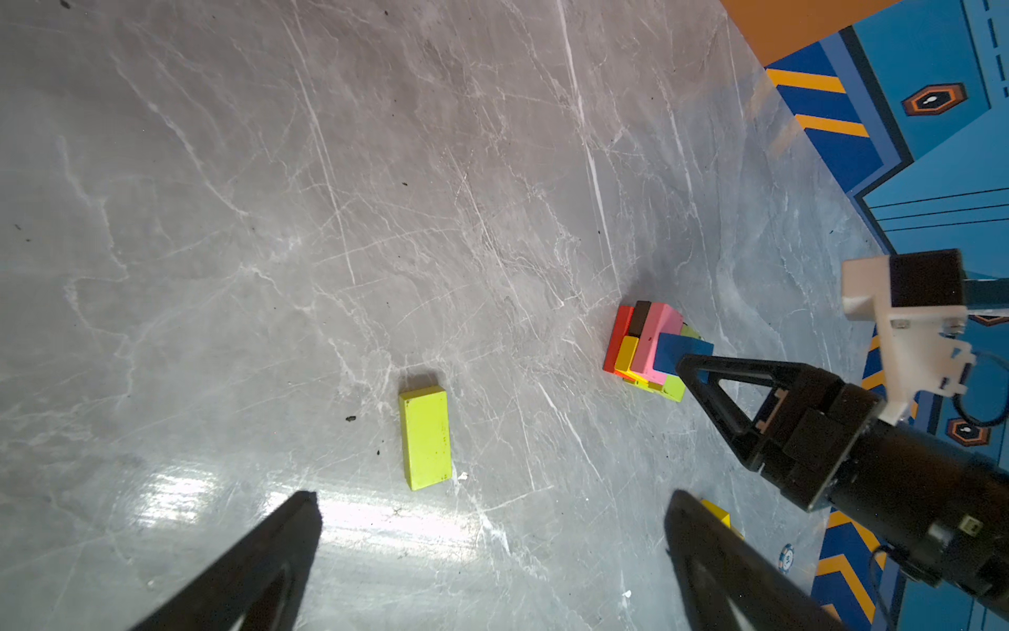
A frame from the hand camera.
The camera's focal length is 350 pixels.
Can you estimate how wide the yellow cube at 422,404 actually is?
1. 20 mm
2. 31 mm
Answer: 2
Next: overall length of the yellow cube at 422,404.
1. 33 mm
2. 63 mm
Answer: 2
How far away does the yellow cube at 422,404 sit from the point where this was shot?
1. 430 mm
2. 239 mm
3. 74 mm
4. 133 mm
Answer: 2
